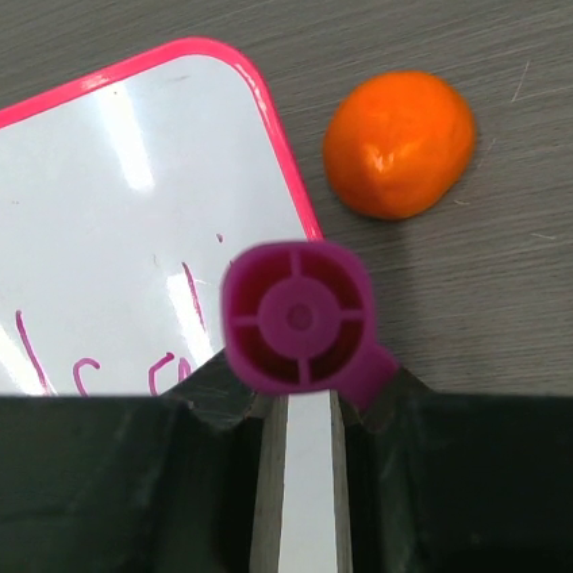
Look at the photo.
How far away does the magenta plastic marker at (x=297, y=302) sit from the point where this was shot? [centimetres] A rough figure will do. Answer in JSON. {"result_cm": 6}
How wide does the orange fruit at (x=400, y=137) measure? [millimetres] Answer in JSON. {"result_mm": 81}
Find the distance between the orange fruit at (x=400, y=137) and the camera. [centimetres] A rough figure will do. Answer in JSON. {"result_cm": 26}
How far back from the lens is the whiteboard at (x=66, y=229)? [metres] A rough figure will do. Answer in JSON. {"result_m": 0.19}
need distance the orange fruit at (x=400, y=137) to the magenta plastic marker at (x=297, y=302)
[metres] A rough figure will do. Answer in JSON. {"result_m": 0.21}
